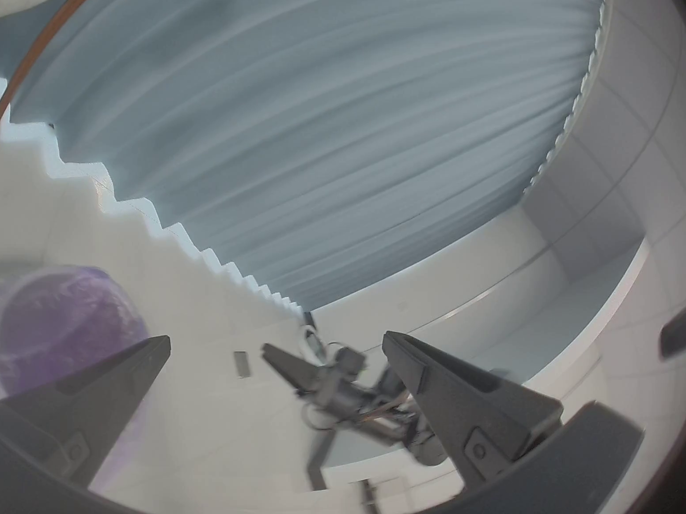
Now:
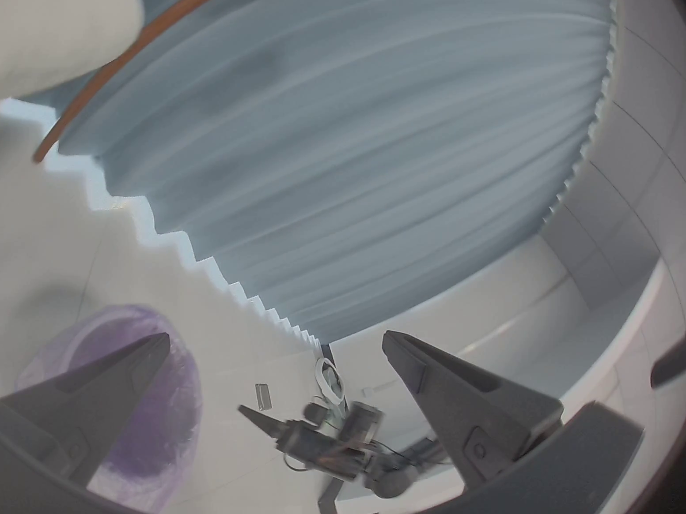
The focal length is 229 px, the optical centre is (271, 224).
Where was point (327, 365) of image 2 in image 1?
[309, 332]
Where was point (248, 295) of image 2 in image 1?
[222, 262]
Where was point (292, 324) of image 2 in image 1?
[272, 291]
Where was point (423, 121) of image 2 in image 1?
[396, 73]
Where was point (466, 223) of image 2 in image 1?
[445, 185]
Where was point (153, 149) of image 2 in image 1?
[104, 108]
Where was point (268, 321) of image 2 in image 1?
[246, 289]
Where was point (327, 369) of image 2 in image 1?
[310, 336]
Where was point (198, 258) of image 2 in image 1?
[164, 225]
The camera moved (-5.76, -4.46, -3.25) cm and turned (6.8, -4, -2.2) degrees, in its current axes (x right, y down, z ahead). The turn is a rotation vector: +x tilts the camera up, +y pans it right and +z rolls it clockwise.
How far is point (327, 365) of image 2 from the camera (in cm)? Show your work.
Match in image 1: (309, 332)
Lens distortion: too large to triangulate
Depth ~ 184.2 cm
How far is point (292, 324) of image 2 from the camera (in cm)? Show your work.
Match in image 1: (272, 291)
Lens distortion: small
Without the rotation = (272, 291) rotated by (-6.8, 4, 2.2) degrees = (285, 322)
Disparity in x = 285 - 292 = -7 px, too small to triangulate
Depth ~ 156.8 cm
